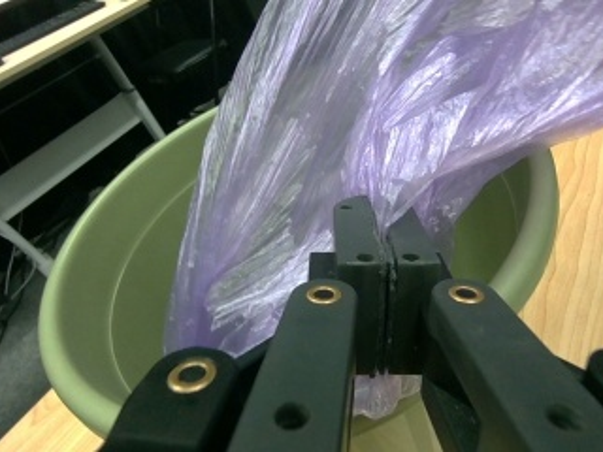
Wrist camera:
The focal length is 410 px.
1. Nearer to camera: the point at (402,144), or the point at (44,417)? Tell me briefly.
Looks like the point at (402,144).
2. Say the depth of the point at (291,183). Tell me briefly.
129 mm, roughly.
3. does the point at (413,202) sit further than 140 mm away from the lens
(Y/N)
N.
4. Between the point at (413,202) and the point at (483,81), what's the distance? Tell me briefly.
Approximately 55 mm.
